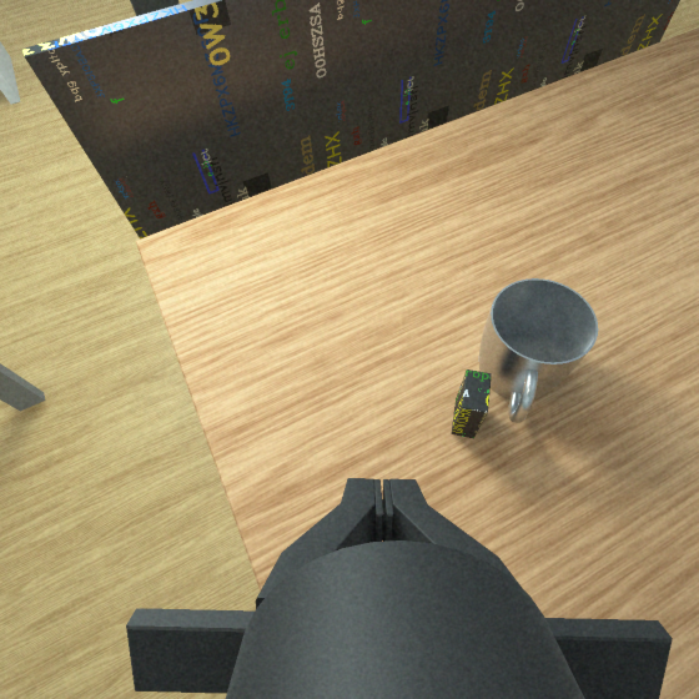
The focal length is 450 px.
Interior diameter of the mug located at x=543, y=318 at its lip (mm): 84
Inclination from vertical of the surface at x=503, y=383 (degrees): 6
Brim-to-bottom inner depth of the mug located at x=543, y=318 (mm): 82
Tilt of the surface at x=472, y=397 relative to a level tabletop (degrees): 0
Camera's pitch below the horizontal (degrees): 60
